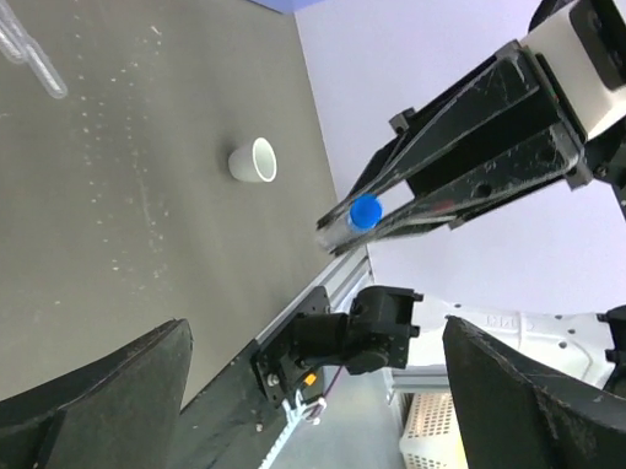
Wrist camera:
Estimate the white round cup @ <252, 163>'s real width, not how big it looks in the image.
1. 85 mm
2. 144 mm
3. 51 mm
3.
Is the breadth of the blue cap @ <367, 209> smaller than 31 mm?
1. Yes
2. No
1.
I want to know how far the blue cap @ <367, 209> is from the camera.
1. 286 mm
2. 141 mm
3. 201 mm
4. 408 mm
3.
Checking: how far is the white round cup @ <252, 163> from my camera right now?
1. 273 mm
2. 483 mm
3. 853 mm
2.
